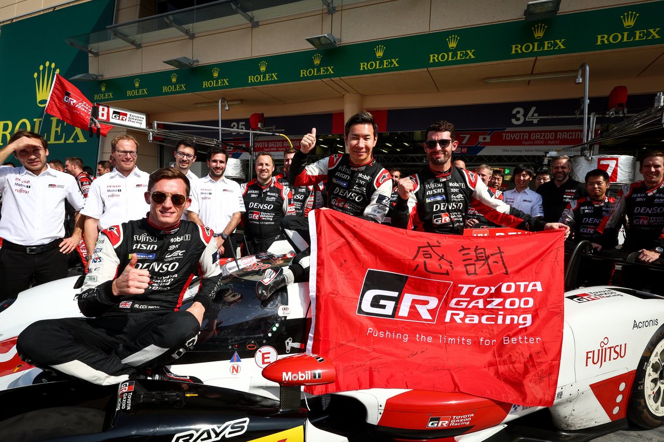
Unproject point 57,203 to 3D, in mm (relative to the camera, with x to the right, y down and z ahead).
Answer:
(-2888, -181, 3850)

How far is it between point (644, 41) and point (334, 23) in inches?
240

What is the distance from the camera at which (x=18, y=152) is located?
11.7ft

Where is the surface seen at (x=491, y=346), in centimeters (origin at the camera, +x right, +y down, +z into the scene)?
(94, 74, 217)

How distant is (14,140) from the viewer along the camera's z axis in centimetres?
343

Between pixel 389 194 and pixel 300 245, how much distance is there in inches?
33.0

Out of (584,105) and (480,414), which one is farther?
(584,105)

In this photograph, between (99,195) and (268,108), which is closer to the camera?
(99,195)

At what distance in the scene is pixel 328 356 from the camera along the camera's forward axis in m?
2.04

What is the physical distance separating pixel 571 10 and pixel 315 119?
6.76 m

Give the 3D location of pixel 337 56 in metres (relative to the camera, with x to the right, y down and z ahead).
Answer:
(0.12, -3.90, 8.66)

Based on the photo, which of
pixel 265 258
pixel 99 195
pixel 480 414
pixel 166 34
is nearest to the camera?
pixel 480 414

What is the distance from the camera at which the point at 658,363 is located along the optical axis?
103 inches

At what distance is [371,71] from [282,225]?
633cm

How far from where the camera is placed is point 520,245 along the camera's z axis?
2369 mm

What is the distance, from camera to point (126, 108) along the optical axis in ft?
43.5

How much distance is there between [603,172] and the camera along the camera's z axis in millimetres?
4500

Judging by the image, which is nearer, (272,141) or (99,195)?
(99,195)

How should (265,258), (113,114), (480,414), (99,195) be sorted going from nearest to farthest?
1. (480,414)
2. (265,258)
3. (99,195)
4. (113,114)

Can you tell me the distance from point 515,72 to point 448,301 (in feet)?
24.9

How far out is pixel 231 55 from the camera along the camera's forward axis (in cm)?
1006

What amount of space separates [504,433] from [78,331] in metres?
2.49

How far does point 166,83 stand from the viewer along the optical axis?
10945mm
